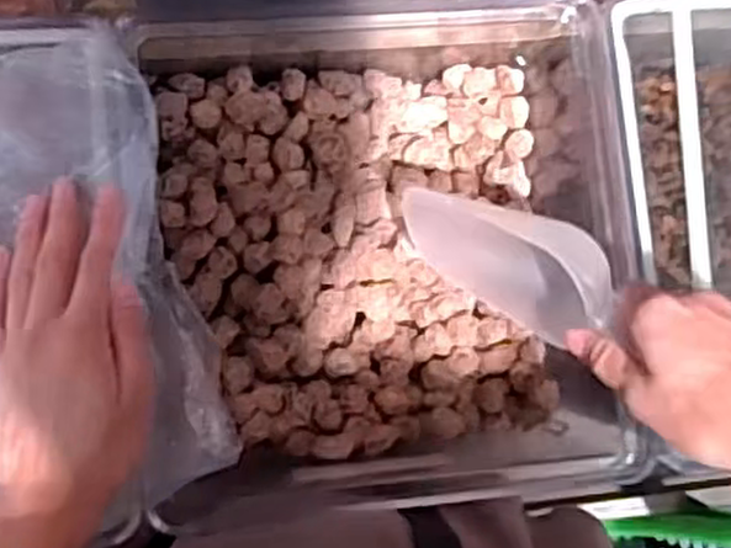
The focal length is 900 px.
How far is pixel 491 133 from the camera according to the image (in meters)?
0.647

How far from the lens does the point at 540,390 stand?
2.111ft

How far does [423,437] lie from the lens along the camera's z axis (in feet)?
2.106

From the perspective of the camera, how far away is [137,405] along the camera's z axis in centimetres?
45.8

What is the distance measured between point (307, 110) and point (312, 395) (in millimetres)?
198

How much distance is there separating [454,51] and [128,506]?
0.382 metres

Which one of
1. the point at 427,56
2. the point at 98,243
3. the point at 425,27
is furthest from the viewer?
the point at 427,56

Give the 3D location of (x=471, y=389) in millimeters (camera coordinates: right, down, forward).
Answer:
(74, 82, 664)

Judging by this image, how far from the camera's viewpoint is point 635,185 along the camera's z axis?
0.564 meters

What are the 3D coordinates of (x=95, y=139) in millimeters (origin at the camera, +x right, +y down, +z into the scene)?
(-157, -78, 509)

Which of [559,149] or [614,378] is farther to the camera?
[559,149]

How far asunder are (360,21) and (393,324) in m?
0.215

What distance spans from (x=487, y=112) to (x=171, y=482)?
33.8 cm

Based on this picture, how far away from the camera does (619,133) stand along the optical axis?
569 millimetres

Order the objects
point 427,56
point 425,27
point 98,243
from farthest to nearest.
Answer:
1. point 427,56
2. point 425,27
3. point 98,243

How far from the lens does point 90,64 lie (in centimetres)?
50.8

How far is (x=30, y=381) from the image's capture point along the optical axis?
443mm

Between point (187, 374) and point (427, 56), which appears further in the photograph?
point (427, 56)

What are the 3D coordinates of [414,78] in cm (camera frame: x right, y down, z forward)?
(3.6, -14.9, 67.8)

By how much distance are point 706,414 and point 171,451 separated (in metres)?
0.270

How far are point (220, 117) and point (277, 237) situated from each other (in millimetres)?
92

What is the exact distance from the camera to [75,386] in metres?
0.441

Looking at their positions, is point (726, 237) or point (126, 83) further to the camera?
point (726, 237)
